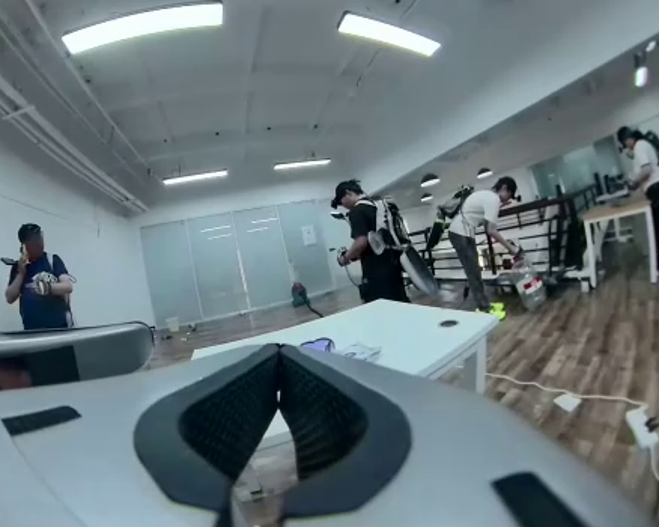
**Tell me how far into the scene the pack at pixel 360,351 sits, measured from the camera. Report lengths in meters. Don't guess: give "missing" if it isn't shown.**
0.61 m

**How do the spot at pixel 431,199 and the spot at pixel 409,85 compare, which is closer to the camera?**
The spot at pixel 409,85

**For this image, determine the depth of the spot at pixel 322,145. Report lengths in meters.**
5.14 m

